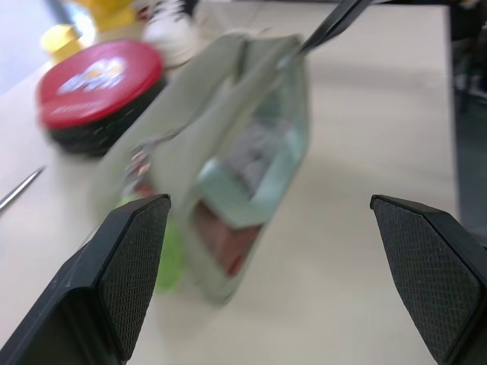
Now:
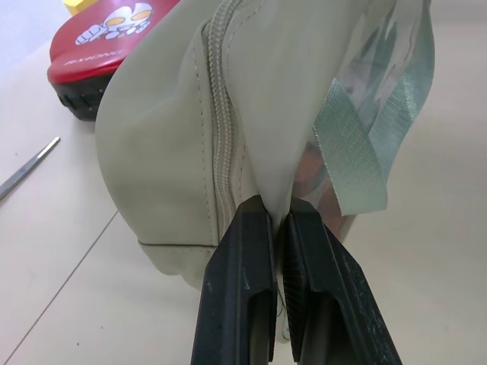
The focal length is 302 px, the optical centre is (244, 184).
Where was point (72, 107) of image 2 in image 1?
[59, 145]
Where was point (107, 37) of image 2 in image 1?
[86, 89]
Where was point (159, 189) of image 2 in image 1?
hidden
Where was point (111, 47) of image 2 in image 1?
[90, 99]
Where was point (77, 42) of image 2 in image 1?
[61, 91]
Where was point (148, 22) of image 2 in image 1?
[120, 77]
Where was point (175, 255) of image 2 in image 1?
hidden
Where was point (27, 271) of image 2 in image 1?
[22, 275]
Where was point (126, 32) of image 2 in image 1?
[102, 85]
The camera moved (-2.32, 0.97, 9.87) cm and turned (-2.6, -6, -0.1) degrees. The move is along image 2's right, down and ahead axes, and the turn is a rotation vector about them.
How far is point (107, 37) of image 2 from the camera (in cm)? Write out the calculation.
Same point in image 1: (86, 89)
Lens distortion: small
Without the rotation = (86, 89) rotated by (2.6, 6, 0.1) degrees = (122, 78)
Disparity in y = 78 - 37 = 41 px
Pixels from centre = 78 - 184 = -106 px
Depth = (focal length * move down - pixels from centre * move ahead) / disparity = (302 * 0.97 - (-106) * 9.87) / 41 = (292.94 - (-1046.22)) / 41 = 1339.16 / 41 = 32.7 cm
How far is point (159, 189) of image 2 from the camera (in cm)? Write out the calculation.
Same point in image 1: hidden, so can't triangulate
Estimated depth: about 11.8 cm
